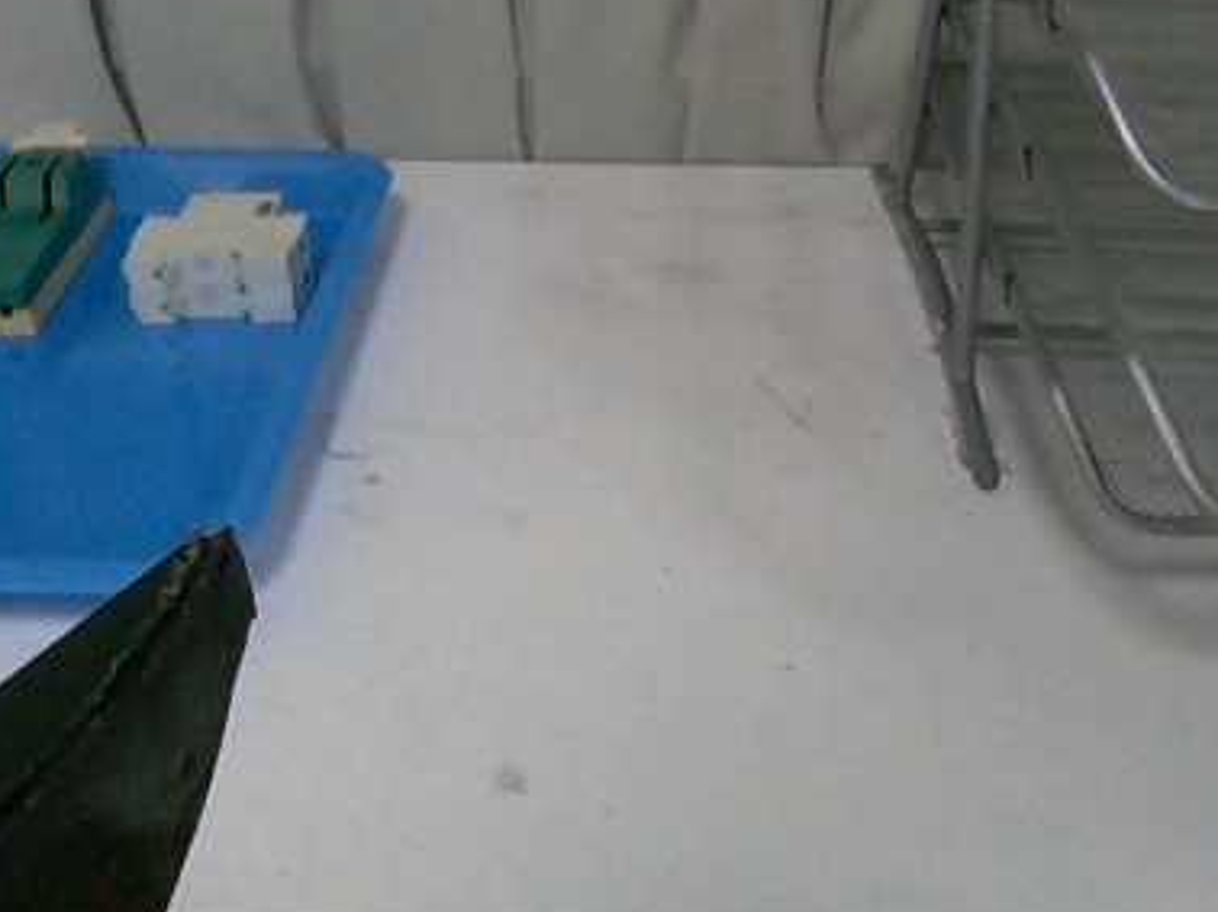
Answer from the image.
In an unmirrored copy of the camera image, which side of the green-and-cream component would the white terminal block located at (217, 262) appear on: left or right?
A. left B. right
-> B. right
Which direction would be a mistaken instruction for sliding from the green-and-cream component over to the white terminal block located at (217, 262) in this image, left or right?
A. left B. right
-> A. left
